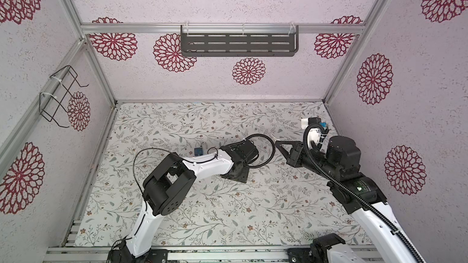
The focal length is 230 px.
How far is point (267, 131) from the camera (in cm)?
111.3
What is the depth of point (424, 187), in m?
0.724
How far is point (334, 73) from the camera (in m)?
1.156
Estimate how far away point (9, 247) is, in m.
0.633
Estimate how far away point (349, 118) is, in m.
1.101
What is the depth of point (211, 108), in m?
1.209
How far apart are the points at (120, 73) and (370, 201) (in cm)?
110.9
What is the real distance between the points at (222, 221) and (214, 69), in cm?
70.0
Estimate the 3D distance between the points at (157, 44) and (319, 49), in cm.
74.8
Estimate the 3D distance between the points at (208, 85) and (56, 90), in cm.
68.4
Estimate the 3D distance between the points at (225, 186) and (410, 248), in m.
0.595
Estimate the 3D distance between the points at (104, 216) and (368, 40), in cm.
129.2
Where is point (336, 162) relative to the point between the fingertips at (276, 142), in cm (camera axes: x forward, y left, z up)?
-17.1, -9.3, -3.2
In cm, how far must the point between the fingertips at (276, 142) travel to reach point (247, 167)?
20.1
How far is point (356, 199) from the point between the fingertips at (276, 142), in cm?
26.9
